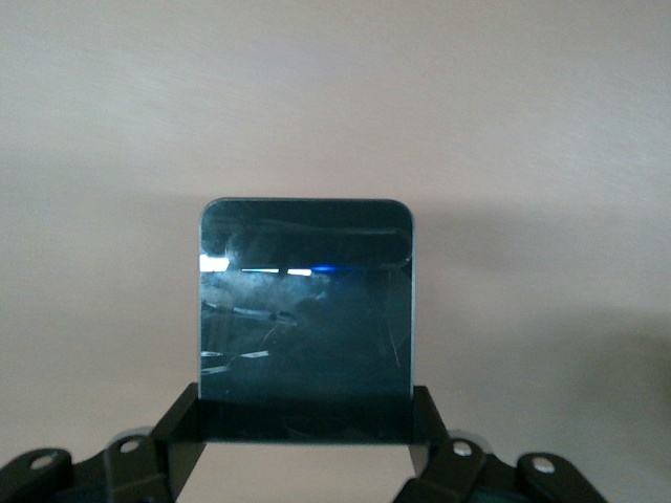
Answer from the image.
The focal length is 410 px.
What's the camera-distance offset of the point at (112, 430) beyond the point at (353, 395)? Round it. 0.09 m
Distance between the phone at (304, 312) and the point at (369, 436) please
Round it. 0.05 m
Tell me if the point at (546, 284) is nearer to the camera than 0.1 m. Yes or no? no
